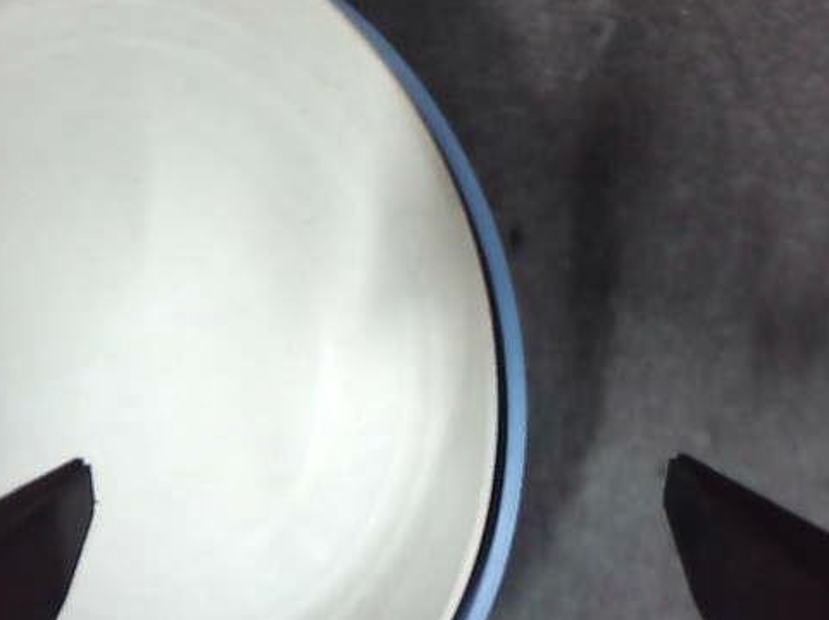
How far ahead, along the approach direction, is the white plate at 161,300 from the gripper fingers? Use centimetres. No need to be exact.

8 centimetres

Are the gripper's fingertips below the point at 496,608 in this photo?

no

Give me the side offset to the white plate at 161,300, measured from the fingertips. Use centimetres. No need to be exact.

left: 6 centimetres

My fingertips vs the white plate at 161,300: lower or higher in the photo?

lower

